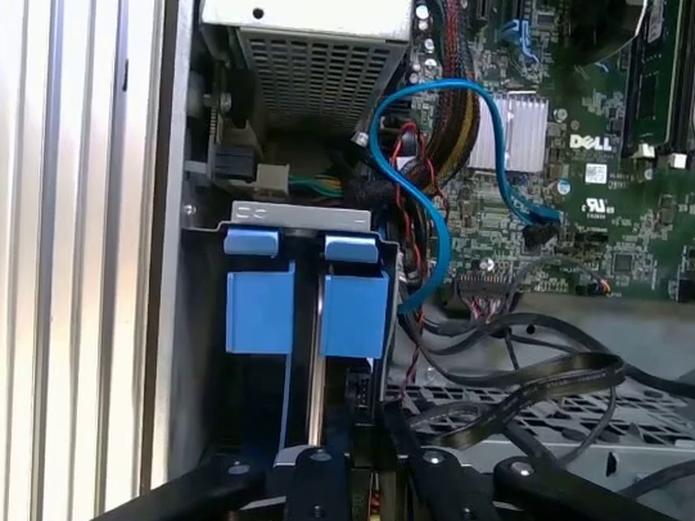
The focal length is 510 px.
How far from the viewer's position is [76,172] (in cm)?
29.7

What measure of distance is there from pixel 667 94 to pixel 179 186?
0.272m

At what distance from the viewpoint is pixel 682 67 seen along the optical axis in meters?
0.298

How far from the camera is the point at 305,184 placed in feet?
0.742

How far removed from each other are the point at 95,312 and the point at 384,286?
0.215 meters

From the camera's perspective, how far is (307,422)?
17.2 cm

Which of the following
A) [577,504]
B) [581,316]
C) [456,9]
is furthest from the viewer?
[581,316]

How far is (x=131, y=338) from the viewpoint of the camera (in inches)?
11.92

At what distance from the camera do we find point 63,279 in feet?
0.974

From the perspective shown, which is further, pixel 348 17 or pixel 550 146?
pixel 550 146

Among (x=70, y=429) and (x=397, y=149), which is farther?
(x=70, y=429)

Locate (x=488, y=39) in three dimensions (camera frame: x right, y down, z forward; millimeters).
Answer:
(82, -129, 302)

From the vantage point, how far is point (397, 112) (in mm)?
284

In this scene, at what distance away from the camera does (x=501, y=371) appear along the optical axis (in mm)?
319

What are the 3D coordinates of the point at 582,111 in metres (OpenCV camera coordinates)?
(0.140, -0.089, 0.310)

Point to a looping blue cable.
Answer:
[438, 213]

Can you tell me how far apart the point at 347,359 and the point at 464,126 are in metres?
0.128

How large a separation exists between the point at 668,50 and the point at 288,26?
0.245 m
